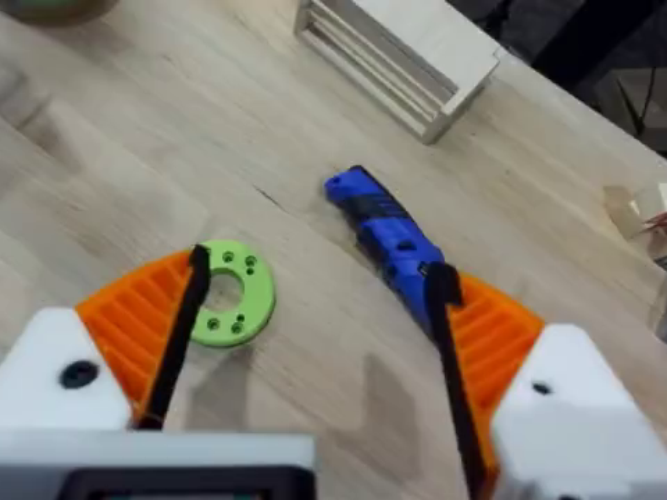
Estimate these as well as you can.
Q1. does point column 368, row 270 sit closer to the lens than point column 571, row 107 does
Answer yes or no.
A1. Yes

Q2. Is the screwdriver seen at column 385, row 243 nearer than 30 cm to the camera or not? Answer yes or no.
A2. No

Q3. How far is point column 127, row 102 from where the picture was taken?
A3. 46.5 cm

